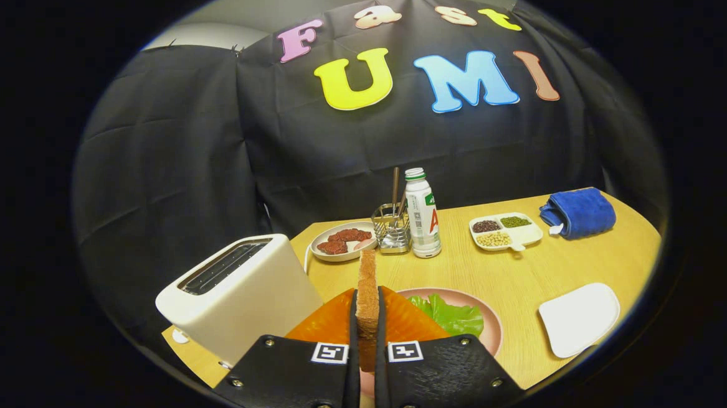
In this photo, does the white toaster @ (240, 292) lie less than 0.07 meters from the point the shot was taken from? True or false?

False

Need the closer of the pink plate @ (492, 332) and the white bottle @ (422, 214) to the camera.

The pink plate

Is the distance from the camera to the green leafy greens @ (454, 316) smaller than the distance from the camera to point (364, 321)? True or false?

False

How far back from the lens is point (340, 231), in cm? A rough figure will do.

62 centimeters

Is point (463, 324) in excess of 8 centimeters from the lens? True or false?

True

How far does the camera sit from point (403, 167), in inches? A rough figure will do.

28 inches

